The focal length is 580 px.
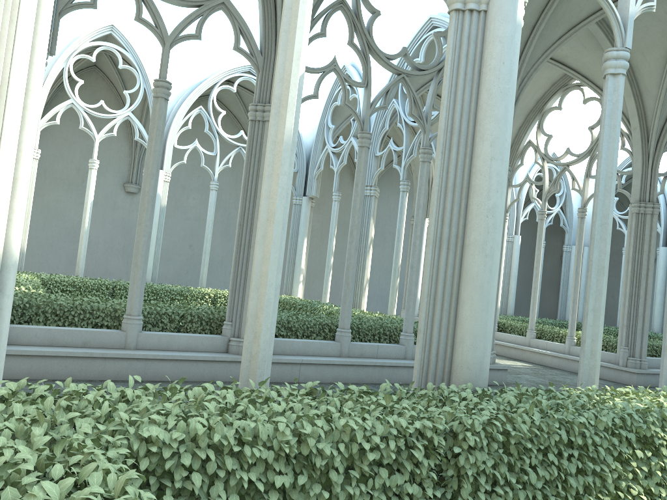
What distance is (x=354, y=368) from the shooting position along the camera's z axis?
358 inches

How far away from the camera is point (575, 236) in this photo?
24682 mm

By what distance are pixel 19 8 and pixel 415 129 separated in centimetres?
1753

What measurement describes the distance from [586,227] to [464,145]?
22277 millimetres

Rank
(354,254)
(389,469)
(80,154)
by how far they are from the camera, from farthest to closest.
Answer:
(80,154) → (354,254) → (389,469)

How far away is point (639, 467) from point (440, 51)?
8.10 meters

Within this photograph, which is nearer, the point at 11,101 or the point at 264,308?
the point at 11,101

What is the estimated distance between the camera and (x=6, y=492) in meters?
1.62

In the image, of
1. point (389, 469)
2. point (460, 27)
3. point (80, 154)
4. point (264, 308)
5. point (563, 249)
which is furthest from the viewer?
point (563, 249)

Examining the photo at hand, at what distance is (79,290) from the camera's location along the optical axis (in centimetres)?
1435

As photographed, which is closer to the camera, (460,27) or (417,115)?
(460,27)

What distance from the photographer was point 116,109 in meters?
19.6

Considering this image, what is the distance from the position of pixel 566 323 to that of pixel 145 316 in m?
18.8

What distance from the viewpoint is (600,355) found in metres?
5.35

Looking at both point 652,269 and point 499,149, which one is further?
point 652,269

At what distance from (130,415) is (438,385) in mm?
2468

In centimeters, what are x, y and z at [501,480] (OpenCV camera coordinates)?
(97, 134, 336)

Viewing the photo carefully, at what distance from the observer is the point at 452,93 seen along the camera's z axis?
454 cm

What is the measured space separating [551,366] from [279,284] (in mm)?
12361

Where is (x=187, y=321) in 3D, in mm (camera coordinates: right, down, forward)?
(-2154, 1055, 8545)

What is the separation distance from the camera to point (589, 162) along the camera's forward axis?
14.6m

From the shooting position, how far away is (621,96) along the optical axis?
17.9ft

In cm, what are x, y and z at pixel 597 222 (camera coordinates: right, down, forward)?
(248, -25, 542)
